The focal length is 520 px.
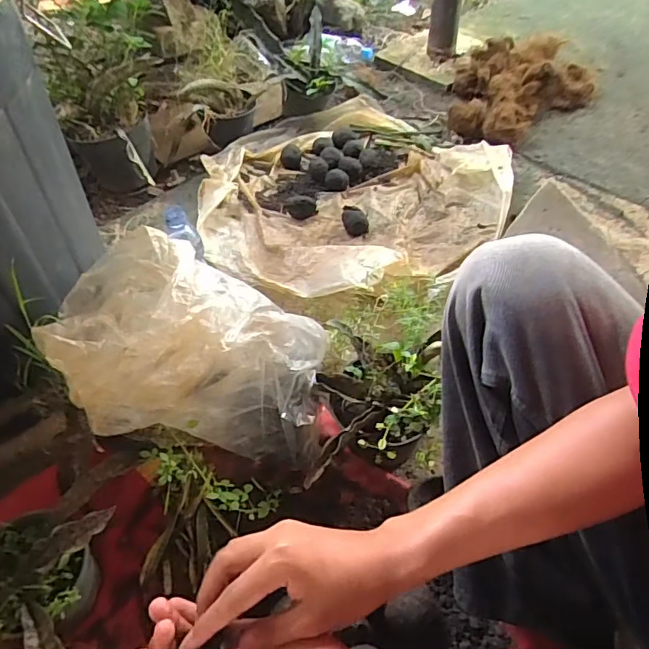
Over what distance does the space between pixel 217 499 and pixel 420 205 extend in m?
0.786

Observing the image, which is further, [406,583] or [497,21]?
[497,21]

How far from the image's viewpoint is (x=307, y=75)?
1333mm

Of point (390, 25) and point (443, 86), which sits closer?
point (443, 86)

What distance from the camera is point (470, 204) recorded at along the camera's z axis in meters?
1.136

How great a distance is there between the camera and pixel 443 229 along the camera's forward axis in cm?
108.5

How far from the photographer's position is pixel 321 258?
0.956 metres

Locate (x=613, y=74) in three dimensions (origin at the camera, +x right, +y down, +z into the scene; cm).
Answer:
(81.7, -70.8, 146.1)

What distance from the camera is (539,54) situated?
139.6 centimetres

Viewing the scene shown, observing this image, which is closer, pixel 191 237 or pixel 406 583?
pixel 406 583

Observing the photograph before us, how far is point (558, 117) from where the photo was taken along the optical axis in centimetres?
133.8

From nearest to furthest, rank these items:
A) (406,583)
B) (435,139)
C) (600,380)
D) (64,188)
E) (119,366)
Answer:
(406,583)
(600,380)
(119,366)
(64,188)
(435,139)

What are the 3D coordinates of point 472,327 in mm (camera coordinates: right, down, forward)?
(128, 2, 444)

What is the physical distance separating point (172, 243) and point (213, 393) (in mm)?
194

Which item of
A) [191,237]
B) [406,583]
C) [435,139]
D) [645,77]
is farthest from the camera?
[645,77]

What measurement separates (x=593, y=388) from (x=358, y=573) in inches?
9.14

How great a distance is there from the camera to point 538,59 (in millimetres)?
1382

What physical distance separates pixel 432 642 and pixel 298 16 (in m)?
1.905

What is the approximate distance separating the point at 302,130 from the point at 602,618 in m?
1.197

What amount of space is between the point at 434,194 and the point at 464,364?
766mm

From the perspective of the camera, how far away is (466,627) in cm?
60.3

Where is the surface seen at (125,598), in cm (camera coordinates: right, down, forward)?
(-24.9, 34.3, 64.6)

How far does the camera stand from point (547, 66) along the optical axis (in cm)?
134.6
